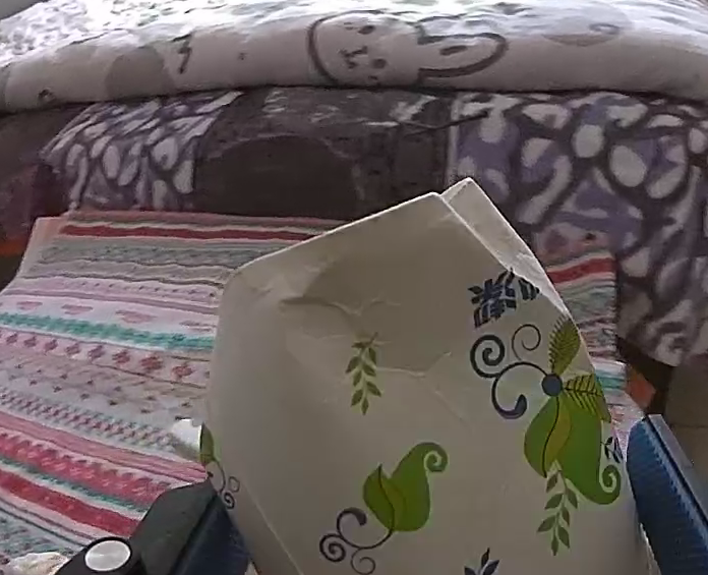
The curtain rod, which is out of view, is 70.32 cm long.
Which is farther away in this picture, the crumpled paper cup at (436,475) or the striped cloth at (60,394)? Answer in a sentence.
When the crumpled paper cup at (436,475) and the striped cloth at (60,394) are compared by camera distance, the farther is the striped cloth.

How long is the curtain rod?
The curtain rod is 70.32 cm long.

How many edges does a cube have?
Twelve edges

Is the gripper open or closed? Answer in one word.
Open

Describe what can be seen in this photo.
A crumpled paper cup with a printed plant design is close to the camera, between the jaws of a gripper. Behind it is a striped, patterned cloth. Further back is patterned fabric with a lighter cover on top that has a cartoon rabbit face drawn on it.

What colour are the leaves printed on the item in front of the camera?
Green

